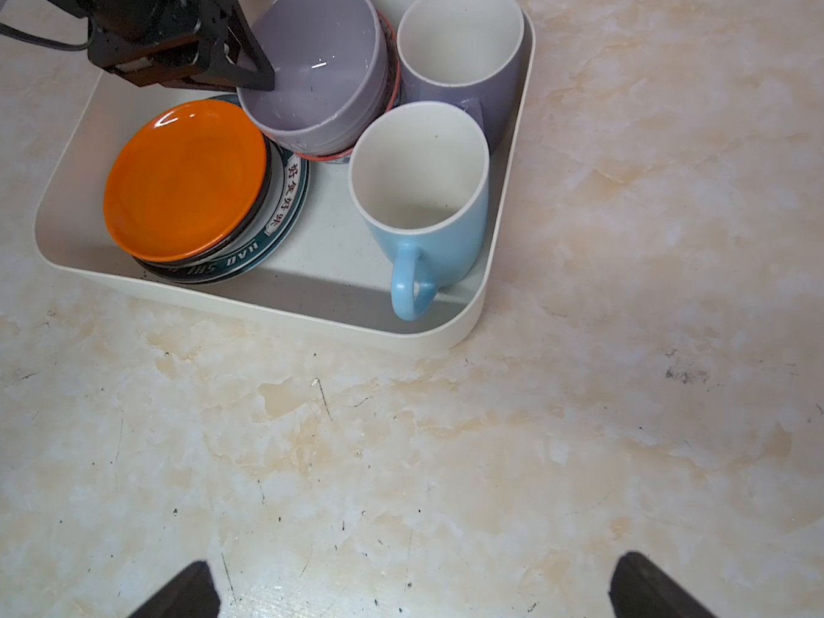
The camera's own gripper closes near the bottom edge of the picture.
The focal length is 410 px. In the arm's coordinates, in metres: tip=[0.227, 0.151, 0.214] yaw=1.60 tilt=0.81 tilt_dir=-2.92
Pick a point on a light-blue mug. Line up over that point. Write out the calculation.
Light-blue mug: at (421, 153)
Going straight down, the gripper lands at: (471, 520)
Error right in the image ≈ -0.015 m
Error up in the image ≈ 0.212 m
Image right, in the arm's axes = (cos(yaw), sin(yaw)) = (cos(1.60), sin(1.60)) = (-0.029, 1.000)
Image up, in the arm's axes = (-sin(yaw), cos(yaw)) = (-1.000, -0.029)
Move = error right × image right + error up × image up = -0.015 × (-0.029, 1.000) + 0.212 × (-1.000, -0.029) = (-0.212, -0.021) m
New position = tip + move = (0.227, 0.151) + (-0.212, -0.021) = (0.015, 0.130) m
Length of the move = √((-0.212)² + (-0.021)²) = 0.213 m
Already lined up (within 0.02 m)? 0.213 ≥ 0.02, so no
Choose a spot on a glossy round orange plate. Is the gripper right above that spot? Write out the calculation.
Glossy round orange plate: at (189, 171)
Going straight down, the gripper lands at: (471, 520)
Error right in the image ≈ -0.234 m
Error up in the image ≈ 0.275 m
Image right, in the arm's axes = (cos(yaw), sin(yaw)) = (cos(1.60), sin(1.60)) = (-0.029, 1.000)
Image up, in the arm's axes = (-sin(yaw), cos(yaw)) = (-1.000, -0.029)
Move = error right × image right + error up × image up = -0.234 × (-0.029, 1.000) + 0.275 × (-1.000, -0.029) = (-0.268, -0.242) m
New position = tip + move = (0.227, 0.151) + (-0.268, -0.242) = (-0.041, -0.091) m
Length of the move = √((-0.268)² + (-0.242)²) = 0.361 m
Lined up (within 0.02 m)? 0.361 ≥ 0.02, so no
